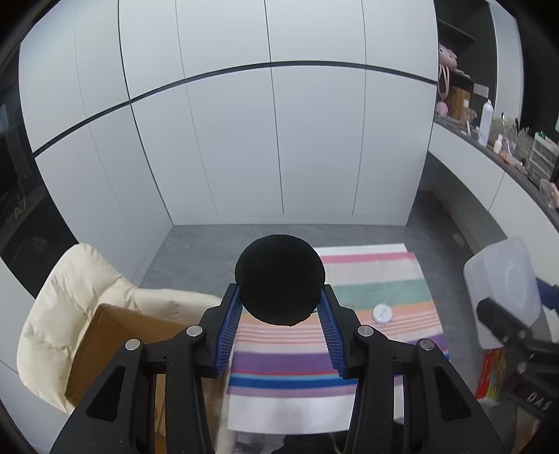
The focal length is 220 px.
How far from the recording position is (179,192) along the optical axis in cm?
137.6

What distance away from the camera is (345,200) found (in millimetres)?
1313

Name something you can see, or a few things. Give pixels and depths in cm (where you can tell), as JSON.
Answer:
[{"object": "open cardboard box", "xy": [115, 335], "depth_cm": 40.2}, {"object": "cream padded chair", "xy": [70, 297]}, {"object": "striped cloth", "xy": [367, 279], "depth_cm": 58.6}]

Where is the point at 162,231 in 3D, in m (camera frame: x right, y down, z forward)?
(-0.870, -0.042, 1.452)

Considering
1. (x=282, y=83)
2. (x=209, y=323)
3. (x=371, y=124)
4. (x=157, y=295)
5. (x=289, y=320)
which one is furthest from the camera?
(x=371, y=124)

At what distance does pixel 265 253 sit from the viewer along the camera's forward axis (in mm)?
121

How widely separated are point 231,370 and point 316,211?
113.7 centimetres

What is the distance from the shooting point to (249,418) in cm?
33.9

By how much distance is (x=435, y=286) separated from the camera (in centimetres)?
99.6

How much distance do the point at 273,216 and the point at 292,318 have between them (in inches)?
53.32

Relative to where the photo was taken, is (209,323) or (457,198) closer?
(209,323)

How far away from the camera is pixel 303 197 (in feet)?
4.353

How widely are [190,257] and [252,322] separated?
0.961 meters

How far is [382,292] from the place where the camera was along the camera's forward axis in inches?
21.61

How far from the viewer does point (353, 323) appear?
8.2 cm

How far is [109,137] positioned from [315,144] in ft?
3.845

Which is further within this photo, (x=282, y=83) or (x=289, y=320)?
(x=282, y=83)

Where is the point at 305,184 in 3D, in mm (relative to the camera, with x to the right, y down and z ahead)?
(165, -316, 1266)
